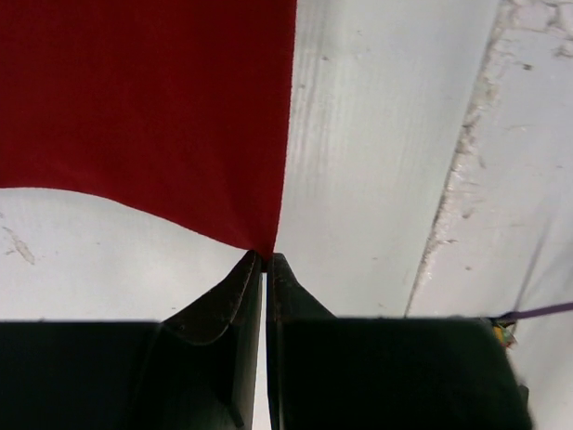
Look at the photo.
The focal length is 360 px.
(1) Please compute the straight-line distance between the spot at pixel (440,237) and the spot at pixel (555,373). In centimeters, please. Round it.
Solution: 26 centimeters
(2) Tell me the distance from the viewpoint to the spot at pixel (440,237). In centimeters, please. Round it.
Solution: 29 centimeters
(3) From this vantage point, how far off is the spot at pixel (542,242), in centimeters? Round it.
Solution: 31 centimeters
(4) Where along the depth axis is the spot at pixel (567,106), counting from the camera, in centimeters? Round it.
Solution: 26 centimeters
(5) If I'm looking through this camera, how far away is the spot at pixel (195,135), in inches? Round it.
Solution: 8 inches
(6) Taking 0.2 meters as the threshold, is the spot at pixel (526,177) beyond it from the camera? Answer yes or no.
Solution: yes
